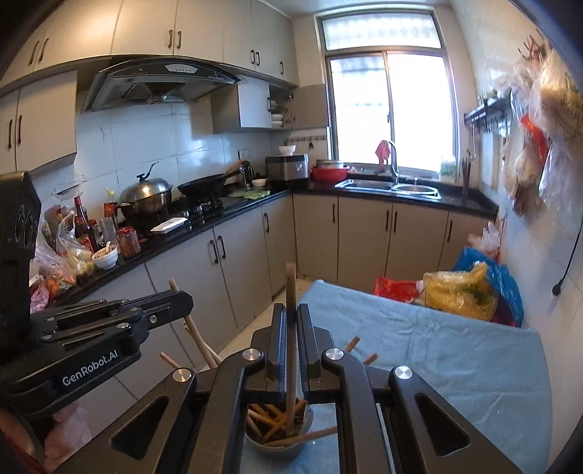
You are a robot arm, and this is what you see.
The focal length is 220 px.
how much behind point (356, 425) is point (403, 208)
117.7 cm
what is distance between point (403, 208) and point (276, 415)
131.4 cm
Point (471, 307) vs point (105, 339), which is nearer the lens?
point (105, 339)
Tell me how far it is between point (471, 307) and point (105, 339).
91.5 cm
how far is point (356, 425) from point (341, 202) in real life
147.7 cm
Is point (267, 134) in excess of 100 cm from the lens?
yep
